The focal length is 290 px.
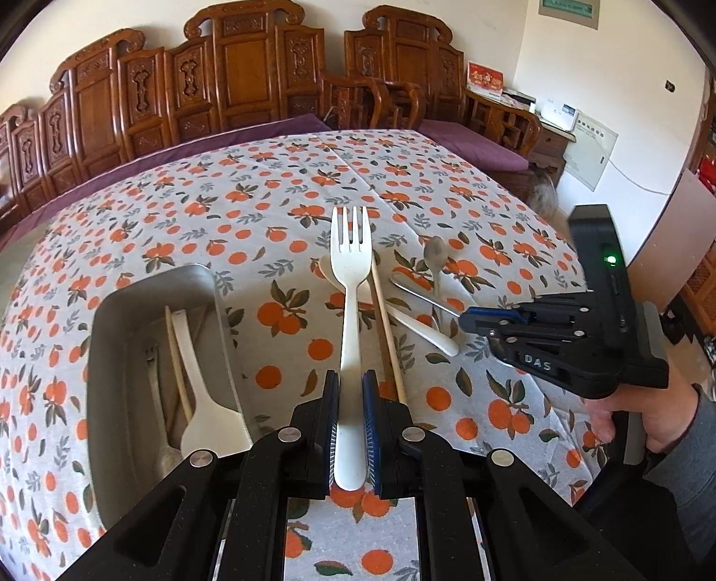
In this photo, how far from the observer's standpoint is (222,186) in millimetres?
421

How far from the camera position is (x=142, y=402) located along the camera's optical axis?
0.586 feet

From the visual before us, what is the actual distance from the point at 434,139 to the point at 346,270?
0.973 meters

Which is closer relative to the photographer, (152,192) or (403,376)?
(403,376)

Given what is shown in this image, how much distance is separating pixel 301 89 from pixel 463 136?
2.421 feet

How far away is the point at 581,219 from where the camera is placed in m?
0.118

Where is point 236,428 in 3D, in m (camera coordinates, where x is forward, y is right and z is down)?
(0.168, -0.083, 0.094)

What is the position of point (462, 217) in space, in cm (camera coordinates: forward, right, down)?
(40.9, 16.0, -11.3)

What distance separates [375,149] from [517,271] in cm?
40.3

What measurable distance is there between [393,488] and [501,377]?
8.33 inches

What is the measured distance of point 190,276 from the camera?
0.220m

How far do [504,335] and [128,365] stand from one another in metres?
0.325

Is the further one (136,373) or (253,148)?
(253,148)

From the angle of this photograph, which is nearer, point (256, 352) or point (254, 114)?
point (256, 352)

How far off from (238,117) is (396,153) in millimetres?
869

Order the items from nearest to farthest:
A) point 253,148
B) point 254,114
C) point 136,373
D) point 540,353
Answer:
point 540,353 → point 136,373 → point 253,148 → point 254,114

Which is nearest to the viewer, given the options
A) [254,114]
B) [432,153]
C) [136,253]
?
[136,253]

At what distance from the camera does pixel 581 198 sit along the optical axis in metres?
1.320

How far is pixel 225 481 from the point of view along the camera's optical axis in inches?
2.30

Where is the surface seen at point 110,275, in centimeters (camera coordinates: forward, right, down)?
(27.2, -32.3, -2.7)

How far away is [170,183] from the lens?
17.20 inches

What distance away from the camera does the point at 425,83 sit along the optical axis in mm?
1203

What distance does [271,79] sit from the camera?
37.71 inches
